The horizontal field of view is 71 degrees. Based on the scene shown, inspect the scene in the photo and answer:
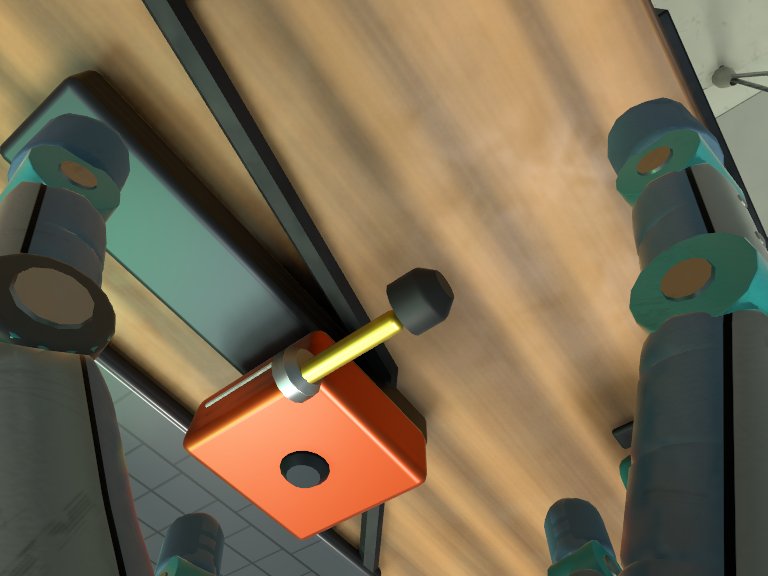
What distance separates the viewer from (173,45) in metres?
0.223

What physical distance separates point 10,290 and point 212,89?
0.198 meters

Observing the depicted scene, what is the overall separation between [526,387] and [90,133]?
0.284 m

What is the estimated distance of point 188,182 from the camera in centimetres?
24.9

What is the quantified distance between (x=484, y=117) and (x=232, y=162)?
0.121 meters

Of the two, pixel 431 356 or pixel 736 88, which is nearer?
pixel 431 356

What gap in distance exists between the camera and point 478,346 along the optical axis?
1.017 ft

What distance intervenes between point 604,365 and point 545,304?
0.190 ft

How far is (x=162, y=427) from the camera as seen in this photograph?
1.086 ft

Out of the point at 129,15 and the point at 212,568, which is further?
the point at 129,15

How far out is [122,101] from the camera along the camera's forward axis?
23.9 centimetres

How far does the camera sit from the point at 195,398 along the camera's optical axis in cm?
33.7

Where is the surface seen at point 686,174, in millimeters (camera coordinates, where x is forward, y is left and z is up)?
(75, -42, 16)

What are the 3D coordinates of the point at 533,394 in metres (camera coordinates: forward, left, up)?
(0.327, -0.091, -0.065)

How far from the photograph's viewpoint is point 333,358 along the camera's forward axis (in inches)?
7.89

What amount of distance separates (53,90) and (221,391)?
0.152 m

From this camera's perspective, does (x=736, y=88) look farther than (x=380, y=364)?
Yes

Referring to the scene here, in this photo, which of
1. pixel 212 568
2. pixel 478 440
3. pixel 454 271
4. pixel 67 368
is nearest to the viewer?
pixel 67 368

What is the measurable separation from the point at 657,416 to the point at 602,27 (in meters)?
0.220

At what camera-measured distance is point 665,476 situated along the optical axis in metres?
0.049

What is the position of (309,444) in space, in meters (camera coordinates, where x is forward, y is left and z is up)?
(0.247, 0.034, -0.072)

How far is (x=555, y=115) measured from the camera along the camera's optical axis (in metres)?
0.243

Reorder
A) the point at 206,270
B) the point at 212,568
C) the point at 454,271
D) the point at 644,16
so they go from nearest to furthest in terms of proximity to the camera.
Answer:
the point at 212,568
the point at 644,16
the point at 206,270
the point at 454,271
